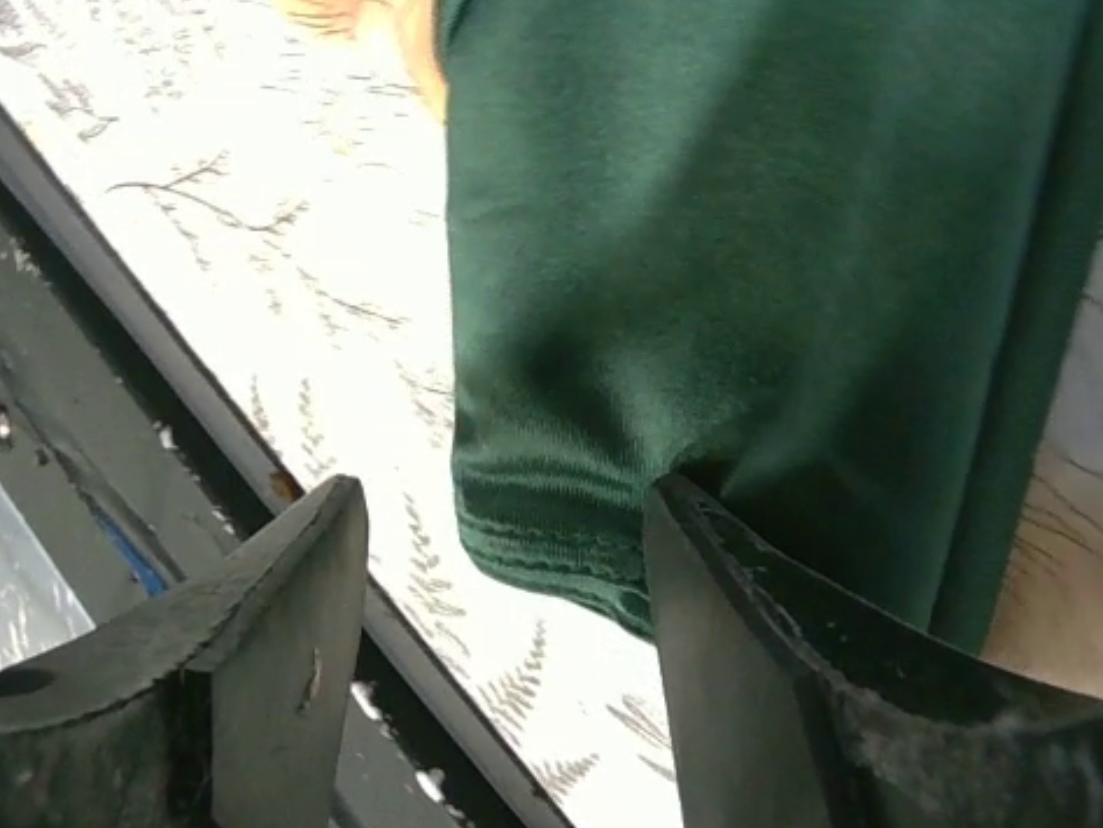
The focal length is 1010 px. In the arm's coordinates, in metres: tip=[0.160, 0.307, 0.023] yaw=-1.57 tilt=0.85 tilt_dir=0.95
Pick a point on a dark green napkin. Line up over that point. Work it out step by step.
Dark green napkin: pixel (801, 5)
Where the gripper would land: (554, 469)
Gap right in the picture ≈ 0.031 m
Gap up in the picture ≈ 0.069 m
Picture right, in the arm's axes = (cos(yaw), sin(yaw)) = (cos(-1.57), sin(-1.57)) = (0.001, -1.000)
Picture up, in the arm's axes = (-sin(yaw), cos(yaw)) = (1.000, 0.001)
Move = gap right · picture right + gap up · picture up = 0.031 · (0.001, -1.000) + 0.069 · (1.000, 0.001) = (0.069, -0.031) m
New position = tip + move = (0.160, 0.307) + (0.069, -0.031) = (0.229, 0.276) m
Length of the move = √(0.069² + (-0.031)²) = 0.076 m
Lined up before the move (within 0.02 m)? 0.076 ≥ 0.02, so no
